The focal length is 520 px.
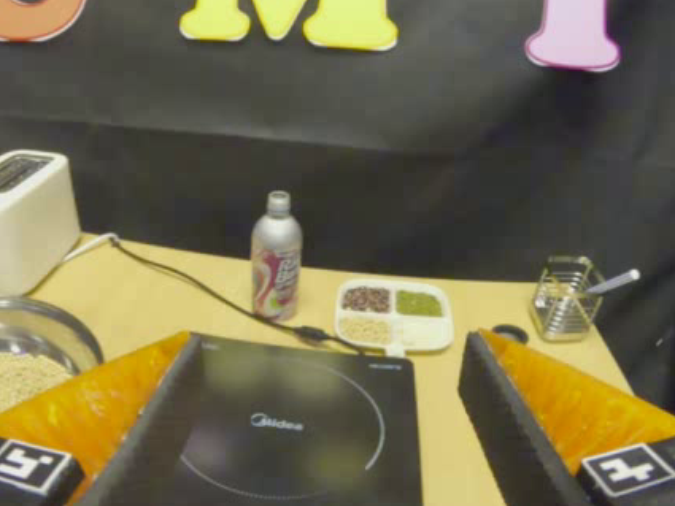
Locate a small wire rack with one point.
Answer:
(567, 297)

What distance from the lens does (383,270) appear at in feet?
3.12

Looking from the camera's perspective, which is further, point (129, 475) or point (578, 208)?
point (578, 208)

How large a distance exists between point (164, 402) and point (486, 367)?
0.275ft

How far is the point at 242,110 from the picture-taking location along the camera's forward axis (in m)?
0.82

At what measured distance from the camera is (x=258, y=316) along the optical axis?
2.315 ft

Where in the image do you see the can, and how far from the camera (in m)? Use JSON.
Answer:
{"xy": [275, 256], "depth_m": 0.644}

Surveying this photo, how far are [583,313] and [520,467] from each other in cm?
60.6

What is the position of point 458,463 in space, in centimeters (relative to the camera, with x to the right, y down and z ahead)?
(12.0, 25.2, 48.1)

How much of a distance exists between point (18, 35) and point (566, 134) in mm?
1004

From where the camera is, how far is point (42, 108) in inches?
32.13

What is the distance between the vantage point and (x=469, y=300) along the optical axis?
753 millimetres

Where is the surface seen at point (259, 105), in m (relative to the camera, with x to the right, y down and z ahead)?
(-0.130, -0.273, 0.813)

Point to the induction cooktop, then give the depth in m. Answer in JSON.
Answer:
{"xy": [286, 468], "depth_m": 0.427}

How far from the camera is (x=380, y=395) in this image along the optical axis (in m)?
0.52

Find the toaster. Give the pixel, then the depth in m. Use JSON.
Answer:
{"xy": [10, 218], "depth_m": 0.584}

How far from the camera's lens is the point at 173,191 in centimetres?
89.7

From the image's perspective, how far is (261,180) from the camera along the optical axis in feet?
2.88

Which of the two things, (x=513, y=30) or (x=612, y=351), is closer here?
(x=513, y=30)

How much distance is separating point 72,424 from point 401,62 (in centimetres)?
78.2

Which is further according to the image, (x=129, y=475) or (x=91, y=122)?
(x=91, y=122)
